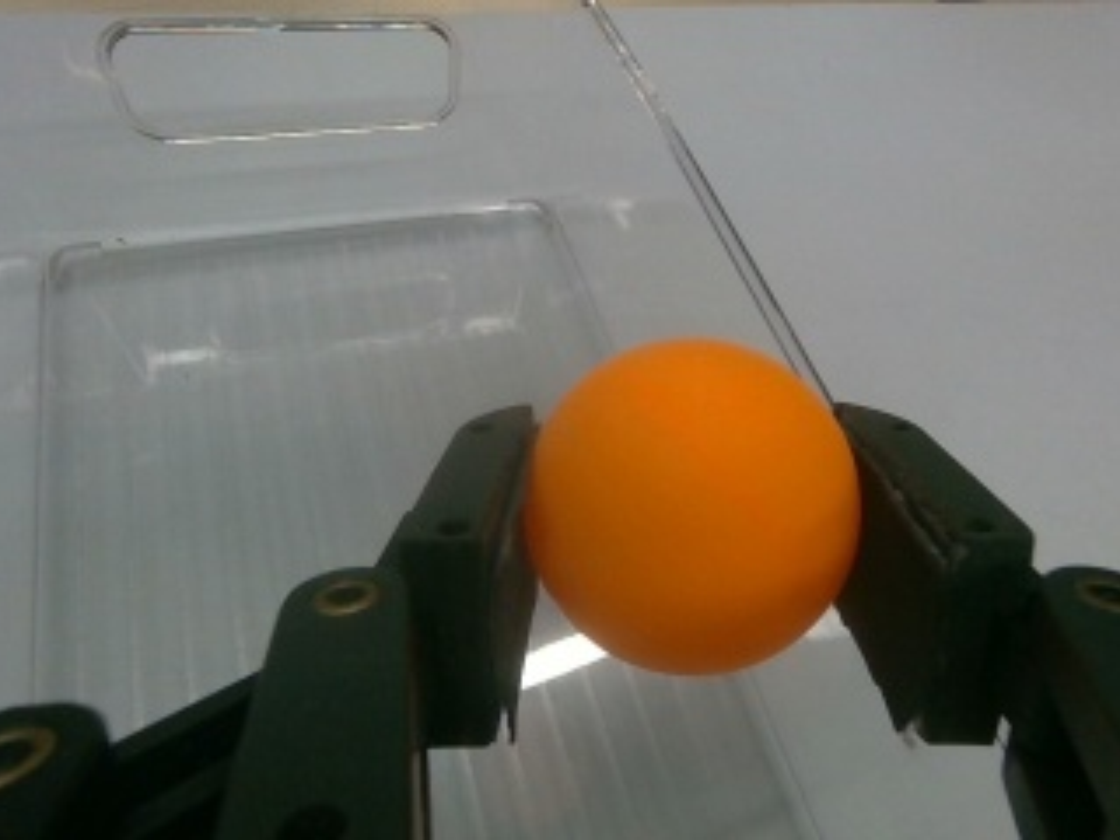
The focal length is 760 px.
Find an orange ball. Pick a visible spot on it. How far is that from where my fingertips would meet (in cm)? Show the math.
Where the fingertips would meet: at (674, 470), depth ≈ 11.4 cm
Orange ball: at (694, 502), depth ≈ 7.0 cm
Ahead = object depth - fingertip depth = 7.0 - 11.4 = -4.4 cm
Right of the fingertips ≈ -0.2 cm
Down from the fingertips ≈ 0.0 cm
Straight-line distance = √(ahead² + right² + down²) = √((-4.4)² + (-0.2)² + 0.0²) = 4.4 cm
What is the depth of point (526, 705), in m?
0.179
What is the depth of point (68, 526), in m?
0.180
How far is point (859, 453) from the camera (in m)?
0.080
